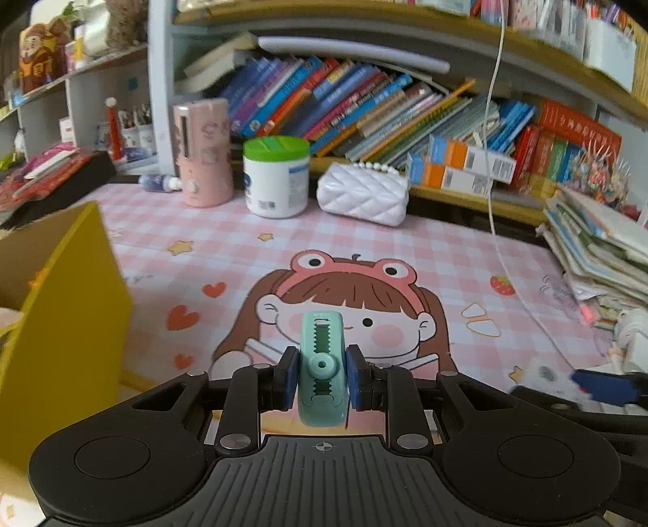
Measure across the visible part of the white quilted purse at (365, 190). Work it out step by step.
Actual size ~ 12.1 cm
Endpoints: (318, 180), (408, 200)
Apparent size = sqrt((408 - 318)**2 + (200 - 180)**2) = 92 px
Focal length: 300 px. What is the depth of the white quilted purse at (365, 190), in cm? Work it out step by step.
Depth = focal length * actual size / apparent size = 300 * 12.1 / 92 = 39.5 cm
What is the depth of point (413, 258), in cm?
35.7
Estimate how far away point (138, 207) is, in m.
0.430
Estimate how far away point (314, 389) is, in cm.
13.4
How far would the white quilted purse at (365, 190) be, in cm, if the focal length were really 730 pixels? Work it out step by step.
Depth = focal length * actual size / apparent size = 730 * 12.1 / 92 = 96.0 cm
